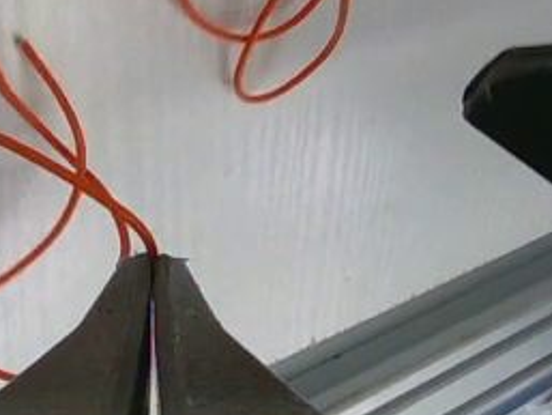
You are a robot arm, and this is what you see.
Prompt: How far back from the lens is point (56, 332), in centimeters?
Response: 20 cm

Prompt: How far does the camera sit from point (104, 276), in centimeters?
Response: 20 cm

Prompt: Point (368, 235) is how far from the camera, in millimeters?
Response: 263 mm

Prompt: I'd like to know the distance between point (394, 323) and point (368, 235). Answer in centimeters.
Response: 5 cm

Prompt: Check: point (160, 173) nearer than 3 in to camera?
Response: no

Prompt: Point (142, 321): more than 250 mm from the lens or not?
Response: no

